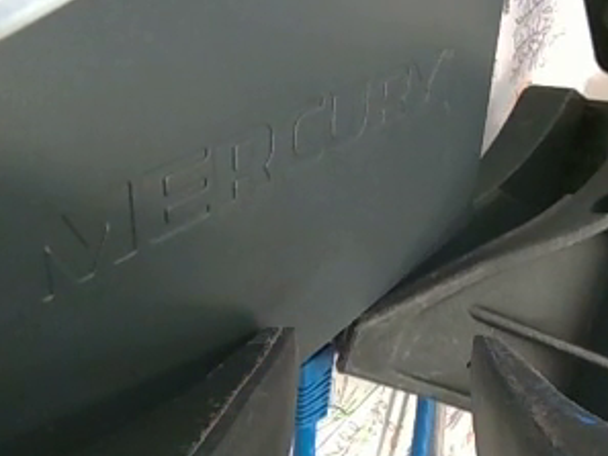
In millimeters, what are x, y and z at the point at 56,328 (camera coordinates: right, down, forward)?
(-31, 13, 105)

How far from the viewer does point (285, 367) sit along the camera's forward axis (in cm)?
14.3

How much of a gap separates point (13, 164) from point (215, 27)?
0.035 m

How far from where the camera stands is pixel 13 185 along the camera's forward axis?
9.2 centimetres

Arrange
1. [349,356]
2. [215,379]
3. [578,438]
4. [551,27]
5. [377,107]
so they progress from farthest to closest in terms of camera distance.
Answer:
[551,27]
[349,356]
[377,107]
[215,379]
[578,438]

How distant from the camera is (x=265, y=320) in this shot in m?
0.147

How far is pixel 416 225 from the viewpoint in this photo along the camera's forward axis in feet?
0.629

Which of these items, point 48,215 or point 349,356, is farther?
point 349,356

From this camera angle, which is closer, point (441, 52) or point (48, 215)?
point (48, 215)

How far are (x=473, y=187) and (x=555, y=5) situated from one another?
0.116 meters

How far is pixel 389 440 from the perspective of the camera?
0.969 feet

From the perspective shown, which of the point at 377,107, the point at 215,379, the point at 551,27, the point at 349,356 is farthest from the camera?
the point at 551,27

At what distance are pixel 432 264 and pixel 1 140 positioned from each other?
13.7cm

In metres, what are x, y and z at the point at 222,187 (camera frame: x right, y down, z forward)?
(-0.012, -0.006, 0.123)

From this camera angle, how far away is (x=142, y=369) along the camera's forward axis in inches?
4.80

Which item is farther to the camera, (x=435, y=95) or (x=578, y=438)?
(x=435, y=95)

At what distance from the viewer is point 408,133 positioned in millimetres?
171

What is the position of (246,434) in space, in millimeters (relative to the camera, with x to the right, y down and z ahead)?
(-7, 27, 104)

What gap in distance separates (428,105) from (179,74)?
3.19 inches

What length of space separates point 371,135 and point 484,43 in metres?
0.049

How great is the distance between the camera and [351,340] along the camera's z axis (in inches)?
7.09

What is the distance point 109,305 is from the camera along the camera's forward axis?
0.366 ft

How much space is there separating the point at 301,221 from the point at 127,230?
0.143 ft
